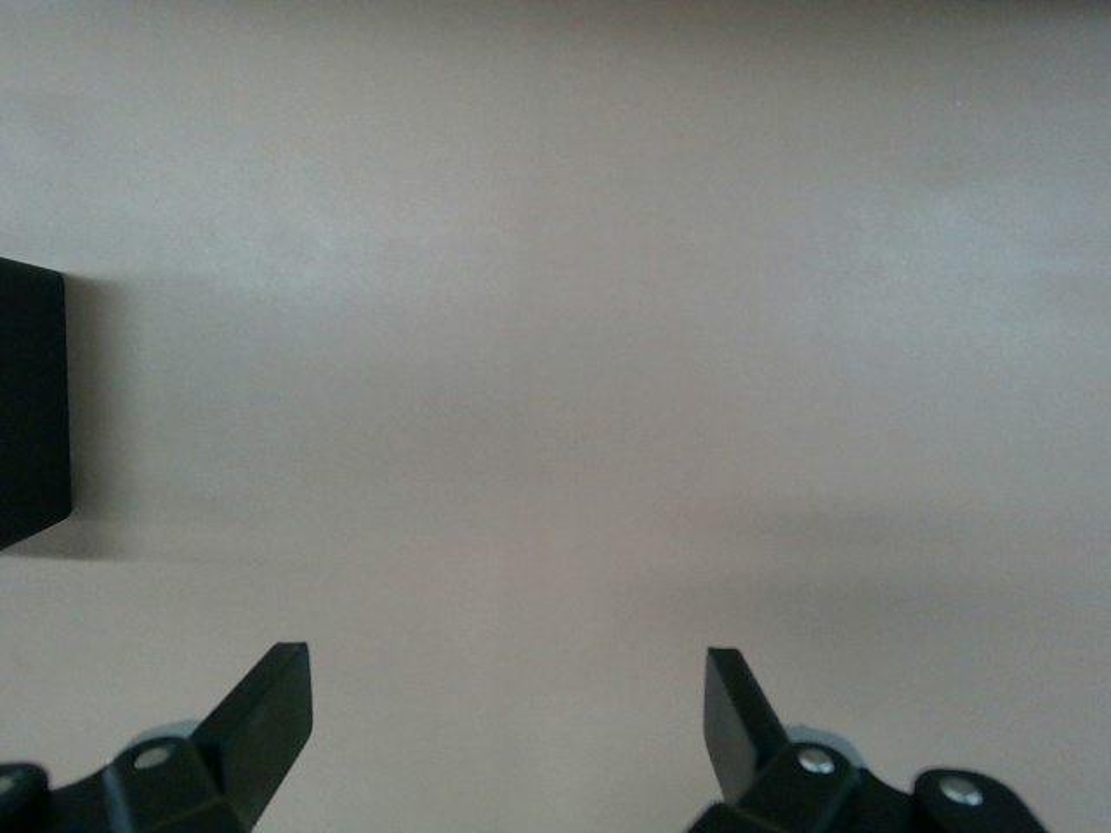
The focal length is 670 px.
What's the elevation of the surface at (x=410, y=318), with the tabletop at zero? It's 0.0in up.
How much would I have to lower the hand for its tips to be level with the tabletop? I'd estimate 16.8in.
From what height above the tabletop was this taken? It's 22.9in up.
